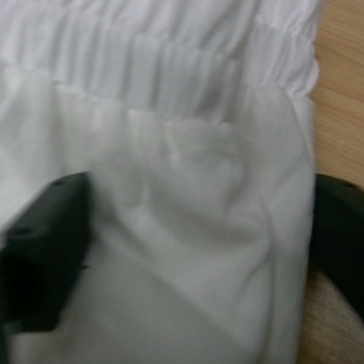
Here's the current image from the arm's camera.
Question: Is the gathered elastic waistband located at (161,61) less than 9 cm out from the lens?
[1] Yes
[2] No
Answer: [2]

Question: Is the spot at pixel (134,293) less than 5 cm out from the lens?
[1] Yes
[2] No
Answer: [2]

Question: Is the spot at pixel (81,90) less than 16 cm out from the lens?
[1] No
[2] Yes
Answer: [2]

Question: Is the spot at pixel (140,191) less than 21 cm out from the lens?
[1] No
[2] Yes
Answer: [2]

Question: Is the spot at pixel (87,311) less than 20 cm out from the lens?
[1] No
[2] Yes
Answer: [2]

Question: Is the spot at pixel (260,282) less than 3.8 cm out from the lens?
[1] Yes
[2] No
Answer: [2]

